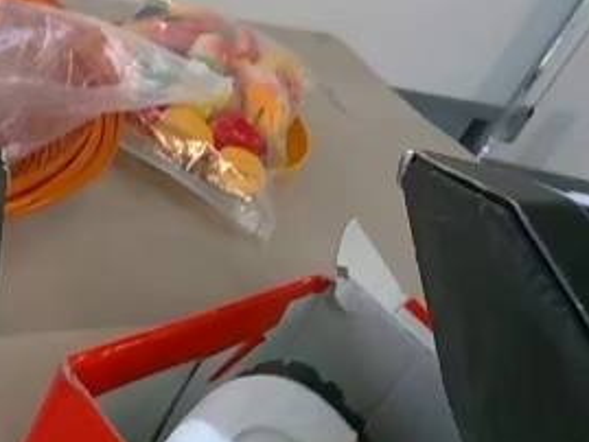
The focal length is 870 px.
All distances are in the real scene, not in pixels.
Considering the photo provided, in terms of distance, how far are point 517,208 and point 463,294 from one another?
1.3 cm

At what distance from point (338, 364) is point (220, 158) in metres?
0.183

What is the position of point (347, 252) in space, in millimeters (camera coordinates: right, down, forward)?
(21, 13, 380)

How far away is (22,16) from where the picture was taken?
1.476ft

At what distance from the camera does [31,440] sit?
10.98 inches

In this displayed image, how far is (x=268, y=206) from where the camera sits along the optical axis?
1.754ft

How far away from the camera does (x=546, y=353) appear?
0.244ft

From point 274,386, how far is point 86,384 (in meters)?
0.059

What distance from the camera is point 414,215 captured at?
0.340 ft

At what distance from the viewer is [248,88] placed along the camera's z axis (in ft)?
1.861

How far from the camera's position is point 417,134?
2.615ft

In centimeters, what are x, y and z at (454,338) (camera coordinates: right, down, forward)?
(1.6, 1.2, 9.3)

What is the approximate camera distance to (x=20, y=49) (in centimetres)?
43.6

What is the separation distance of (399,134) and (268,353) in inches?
17.42

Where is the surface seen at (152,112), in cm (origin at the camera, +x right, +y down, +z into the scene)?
(-8.6, -6.5, 51.4)

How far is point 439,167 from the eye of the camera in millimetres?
97
